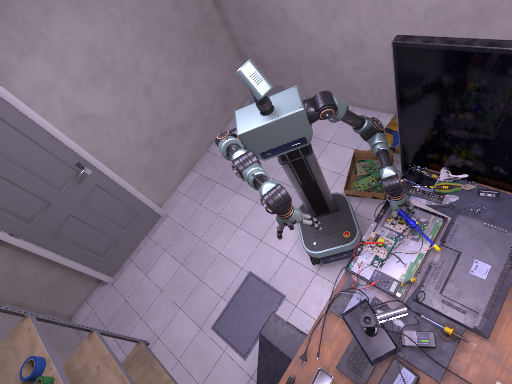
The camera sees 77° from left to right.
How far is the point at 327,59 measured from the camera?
2.879m

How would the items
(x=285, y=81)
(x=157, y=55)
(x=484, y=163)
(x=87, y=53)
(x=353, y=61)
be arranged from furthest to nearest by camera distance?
(x=285, y=81), (x=157, y=55), (x=353, y=61), (x=87, y=53), (x=484, y=163)

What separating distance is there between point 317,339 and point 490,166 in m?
1.118

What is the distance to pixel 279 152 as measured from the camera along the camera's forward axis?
1.546 m

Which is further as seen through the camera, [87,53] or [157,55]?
[157,55]

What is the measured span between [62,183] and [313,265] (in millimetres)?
2124

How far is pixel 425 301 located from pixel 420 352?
203 mm

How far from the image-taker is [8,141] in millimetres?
2249

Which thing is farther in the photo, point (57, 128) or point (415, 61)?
point (57, 128)

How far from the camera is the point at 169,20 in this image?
288.6cm

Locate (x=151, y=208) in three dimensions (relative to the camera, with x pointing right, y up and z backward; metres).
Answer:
(-1.105, -0.174, -3.378)

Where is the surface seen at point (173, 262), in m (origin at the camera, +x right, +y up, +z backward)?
(-0.794, -0.678, -3.074)

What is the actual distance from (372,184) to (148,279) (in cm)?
223.8

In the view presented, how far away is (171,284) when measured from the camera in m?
2.948

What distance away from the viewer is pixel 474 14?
1.867m

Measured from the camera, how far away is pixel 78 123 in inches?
103.67

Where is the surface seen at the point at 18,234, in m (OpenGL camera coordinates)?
(-1.856, -0.332, -2.498)

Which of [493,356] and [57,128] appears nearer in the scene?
[493,356]

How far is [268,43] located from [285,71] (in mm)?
346

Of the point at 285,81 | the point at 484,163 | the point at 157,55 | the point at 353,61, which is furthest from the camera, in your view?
the point at 285,81

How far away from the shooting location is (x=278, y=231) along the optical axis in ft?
3.690

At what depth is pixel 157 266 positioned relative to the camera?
3127 millimetres

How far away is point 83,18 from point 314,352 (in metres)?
2.741
